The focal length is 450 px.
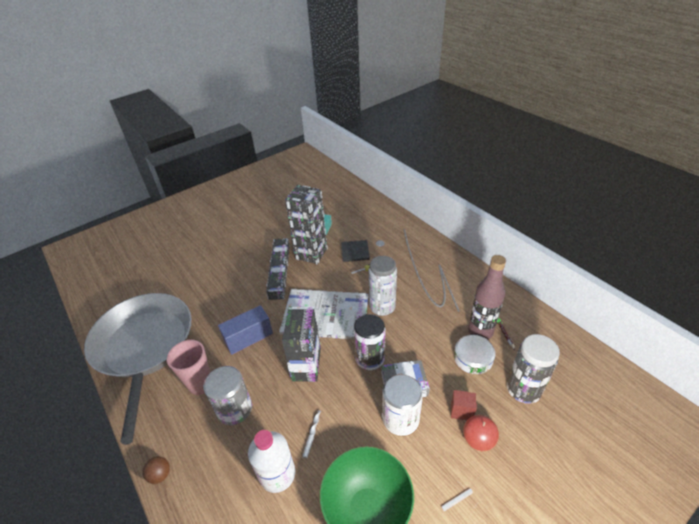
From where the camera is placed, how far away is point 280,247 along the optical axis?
4.143 ft

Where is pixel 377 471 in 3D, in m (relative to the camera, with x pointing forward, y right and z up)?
(0.822, 0.052, -0.383)

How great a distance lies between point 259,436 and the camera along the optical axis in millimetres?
752

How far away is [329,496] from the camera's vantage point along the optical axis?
784mm

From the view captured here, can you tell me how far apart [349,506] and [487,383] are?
1.253 feet

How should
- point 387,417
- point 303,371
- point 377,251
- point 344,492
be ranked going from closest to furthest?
point 344,492 < point 387,417 < point 303,371 < point 377,251

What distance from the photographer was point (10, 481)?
5.512 ft

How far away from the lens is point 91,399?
6.286ft

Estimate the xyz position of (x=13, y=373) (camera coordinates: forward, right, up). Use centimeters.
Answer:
(203.0, -151.6, -50.3)

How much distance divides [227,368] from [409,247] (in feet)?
2.050

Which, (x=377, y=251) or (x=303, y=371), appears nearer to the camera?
(x=303, y=371)

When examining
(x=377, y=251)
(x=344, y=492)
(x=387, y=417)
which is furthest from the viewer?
(x=377, y=251)

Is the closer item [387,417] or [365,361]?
[387,417]

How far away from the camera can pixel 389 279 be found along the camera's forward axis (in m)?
1.025

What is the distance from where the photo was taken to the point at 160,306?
1.146 m

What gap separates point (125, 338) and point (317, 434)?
54.2 centimetres

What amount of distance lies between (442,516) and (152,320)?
2.629ft

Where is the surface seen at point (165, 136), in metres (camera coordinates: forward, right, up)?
(2.219, -0.908, 0.619)

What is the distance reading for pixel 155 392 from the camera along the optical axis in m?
0.986

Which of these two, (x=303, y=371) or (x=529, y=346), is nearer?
(x=529, y=346)

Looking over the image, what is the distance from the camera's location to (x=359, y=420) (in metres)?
0.918

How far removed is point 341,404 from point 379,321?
0.630 ft

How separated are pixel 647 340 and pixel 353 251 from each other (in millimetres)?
723
